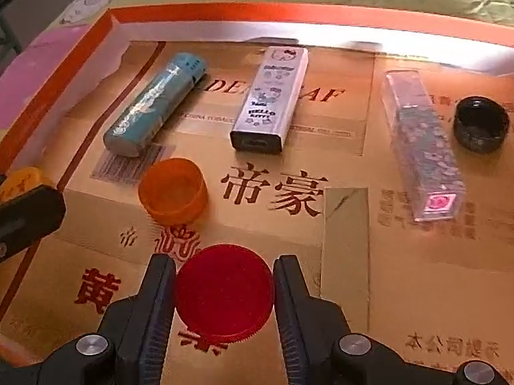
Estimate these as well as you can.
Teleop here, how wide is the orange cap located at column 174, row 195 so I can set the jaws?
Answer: 3.0 cm
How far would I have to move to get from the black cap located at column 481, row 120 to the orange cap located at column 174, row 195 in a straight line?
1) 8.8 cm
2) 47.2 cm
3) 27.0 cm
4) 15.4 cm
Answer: 4
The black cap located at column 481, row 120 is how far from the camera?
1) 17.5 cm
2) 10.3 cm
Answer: 1
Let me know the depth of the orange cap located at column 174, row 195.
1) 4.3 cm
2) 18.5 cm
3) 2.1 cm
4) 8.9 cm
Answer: 2
